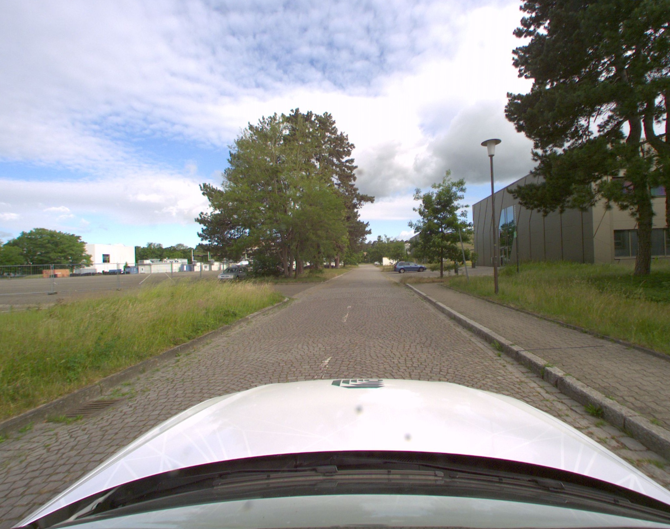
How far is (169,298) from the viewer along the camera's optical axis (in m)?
9.66

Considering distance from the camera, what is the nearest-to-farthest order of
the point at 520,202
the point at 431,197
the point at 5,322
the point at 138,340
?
the point at 138,340
the point at 5,322
the point at 520,202
the point at 431,197

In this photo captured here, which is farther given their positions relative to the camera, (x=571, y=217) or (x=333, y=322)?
(x=571, y=217)

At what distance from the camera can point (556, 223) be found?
90.4 ft

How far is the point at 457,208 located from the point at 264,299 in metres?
15.7

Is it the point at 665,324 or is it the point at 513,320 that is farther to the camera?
the point at 513,320

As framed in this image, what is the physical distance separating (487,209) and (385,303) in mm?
39273

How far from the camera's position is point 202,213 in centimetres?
3225

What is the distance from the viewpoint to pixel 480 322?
716cm

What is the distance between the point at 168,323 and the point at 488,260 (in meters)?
45.3

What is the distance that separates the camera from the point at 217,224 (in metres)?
32.8

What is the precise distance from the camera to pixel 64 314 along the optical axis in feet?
26.5

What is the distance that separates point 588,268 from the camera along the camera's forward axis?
19806 millimetres

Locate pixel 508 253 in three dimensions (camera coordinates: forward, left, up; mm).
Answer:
(37851, -21705, 1351)

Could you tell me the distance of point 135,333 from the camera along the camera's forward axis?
622 cm

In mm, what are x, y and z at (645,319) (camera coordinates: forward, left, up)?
(4919, -5168, -897)

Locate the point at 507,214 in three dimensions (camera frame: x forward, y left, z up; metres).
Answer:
(37.46, -21.43, 6.17)

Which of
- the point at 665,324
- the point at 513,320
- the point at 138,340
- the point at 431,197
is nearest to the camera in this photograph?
the point at 665,324

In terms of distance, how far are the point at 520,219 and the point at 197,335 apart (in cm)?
3708

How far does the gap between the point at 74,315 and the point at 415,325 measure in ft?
25.6

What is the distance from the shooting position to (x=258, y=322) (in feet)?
30.6

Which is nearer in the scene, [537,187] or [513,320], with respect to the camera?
[513,320]

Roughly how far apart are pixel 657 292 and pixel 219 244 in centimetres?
3807
